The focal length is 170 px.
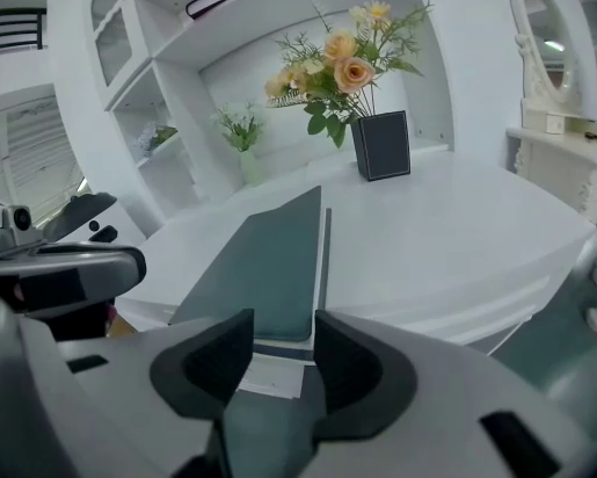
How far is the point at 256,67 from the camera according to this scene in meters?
0.447

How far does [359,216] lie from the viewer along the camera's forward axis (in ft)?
0.803

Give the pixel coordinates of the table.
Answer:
(454, 232)

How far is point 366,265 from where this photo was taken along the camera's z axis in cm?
17.3

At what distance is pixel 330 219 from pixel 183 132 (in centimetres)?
48.6

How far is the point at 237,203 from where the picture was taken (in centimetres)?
48.7

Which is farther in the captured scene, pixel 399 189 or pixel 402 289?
pixel 399 189

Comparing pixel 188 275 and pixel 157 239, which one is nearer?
pixel 188 275

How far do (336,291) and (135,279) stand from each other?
0.520 ft

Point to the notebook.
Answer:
(264, 259)

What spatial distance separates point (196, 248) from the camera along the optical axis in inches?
12.81

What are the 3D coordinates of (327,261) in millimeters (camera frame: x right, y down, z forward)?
(32, 25, 191)

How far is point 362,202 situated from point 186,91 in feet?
2.066

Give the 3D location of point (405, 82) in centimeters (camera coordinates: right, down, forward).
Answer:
(37.9, -52.2, 42.4)

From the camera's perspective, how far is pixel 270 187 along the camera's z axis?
1.685ft

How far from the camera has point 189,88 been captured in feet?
1.309

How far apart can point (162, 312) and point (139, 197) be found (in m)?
1.076

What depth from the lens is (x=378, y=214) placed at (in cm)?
23.6

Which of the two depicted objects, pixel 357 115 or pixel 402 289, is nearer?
pixel 402 289
